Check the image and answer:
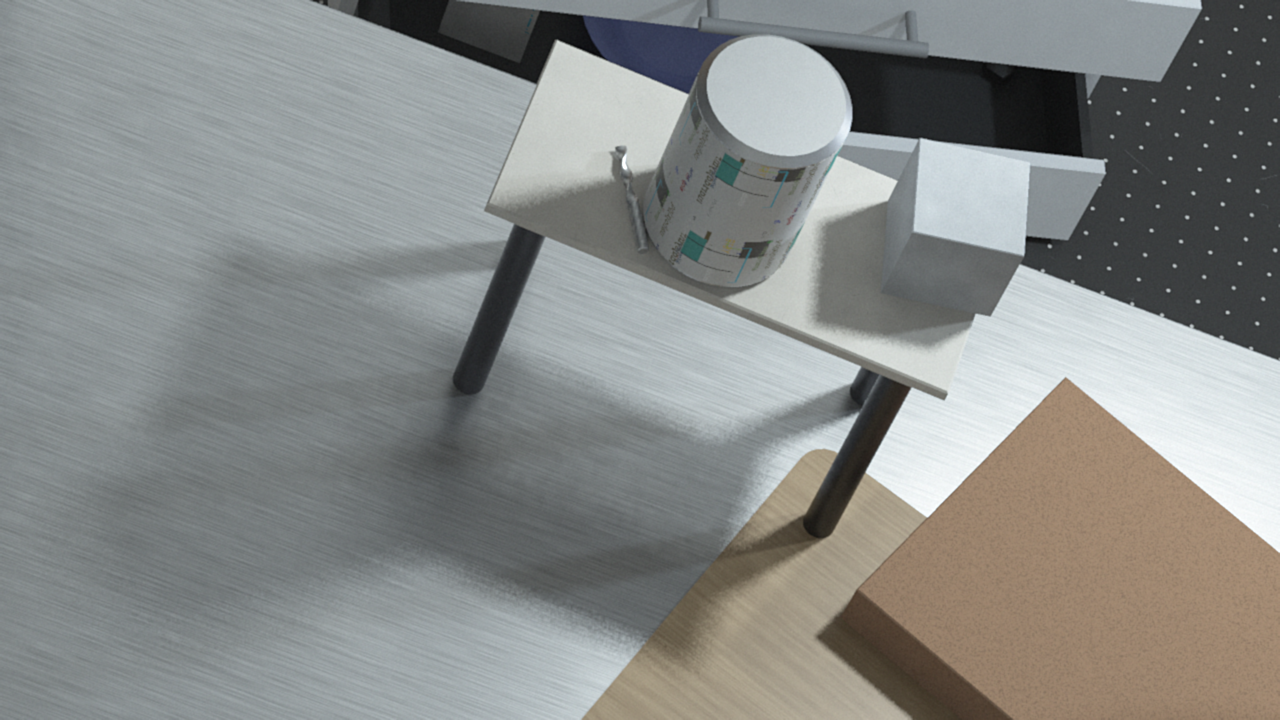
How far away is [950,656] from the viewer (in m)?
2.524

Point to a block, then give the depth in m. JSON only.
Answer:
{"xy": [955, 227], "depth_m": 2.428}

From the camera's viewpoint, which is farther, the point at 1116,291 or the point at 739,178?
the point at 1116,291

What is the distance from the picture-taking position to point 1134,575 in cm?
257.5

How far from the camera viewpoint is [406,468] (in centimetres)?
254.2

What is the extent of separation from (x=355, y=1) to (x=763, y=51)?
56.59 inches

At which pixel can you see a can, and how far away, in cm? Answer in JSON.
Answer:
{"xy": [746, 160], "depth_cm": 235.6}

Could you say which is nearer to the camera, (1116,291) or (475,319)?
(475,319)

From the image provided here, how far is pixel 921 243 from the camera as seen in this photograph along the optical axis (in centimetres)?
242.8

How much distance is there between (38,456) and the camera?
8.187 feet

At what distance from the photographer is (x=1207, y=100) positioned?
157.61 inches

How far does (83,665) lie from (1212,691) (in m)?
0.554

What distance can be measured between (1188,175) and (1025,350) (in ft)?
4.321

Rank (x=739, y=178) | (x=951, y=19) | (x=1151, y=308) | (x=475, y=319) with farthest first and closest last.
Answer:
(x=1151, y=308)
(x=951, y=19)
(x=475, y=319)
(x=739, y=178)

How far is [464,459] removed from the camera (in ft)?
8.374

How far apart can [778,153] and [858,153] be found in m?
1.423

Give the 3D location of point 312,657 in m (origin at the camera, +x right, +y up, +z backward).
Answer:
(-0.156, -0.142, -2.474)

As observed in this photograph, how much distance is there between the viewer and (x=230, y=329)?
2.559m

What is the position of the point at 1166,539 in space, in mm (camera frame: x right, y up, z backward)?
(263, -90, -2591)
